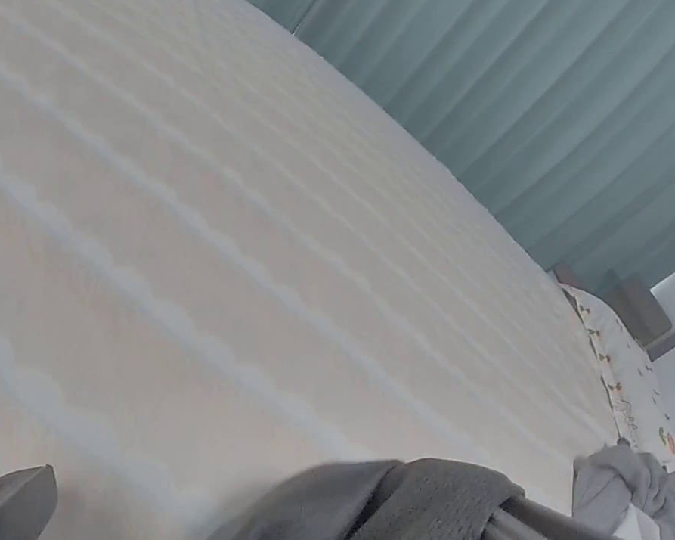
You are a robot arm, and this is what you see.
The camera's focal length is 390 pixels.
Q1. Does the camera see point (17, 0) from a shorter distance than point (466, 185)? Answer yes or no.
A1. yes

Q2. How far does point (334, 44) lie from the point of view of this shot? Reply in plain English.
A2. Its depth is about 1296 millimeters.

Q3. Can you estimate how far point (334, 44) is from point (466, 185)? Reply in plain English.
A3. Best guess: 695 millimeters.

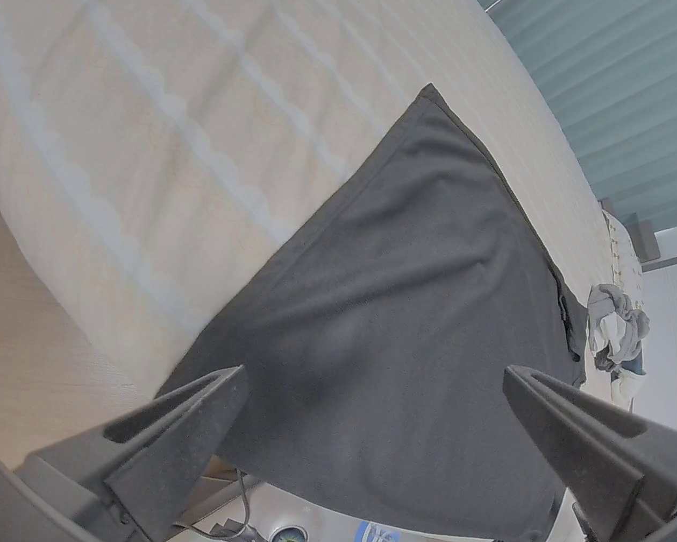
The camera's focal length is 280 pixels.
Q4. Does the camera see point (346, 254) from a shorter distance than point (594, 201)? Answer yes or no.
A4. yes

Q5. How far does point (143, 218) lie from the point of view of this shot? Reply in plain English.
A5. Its depth is about 139 millimeters.

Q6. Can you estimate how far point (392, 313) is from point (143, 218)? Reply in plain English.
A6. Best guess: 177 millimeters.

